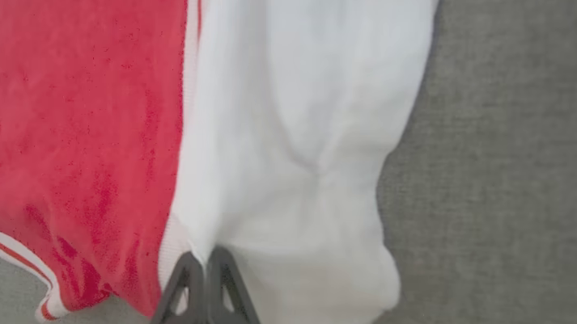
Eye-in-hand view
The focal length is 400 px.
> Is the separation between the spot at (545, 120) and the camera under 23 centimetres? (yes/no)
Yes
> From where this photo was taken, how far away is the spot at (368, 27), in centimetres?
11.7
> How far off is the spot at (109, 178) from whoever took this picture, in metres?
0.143
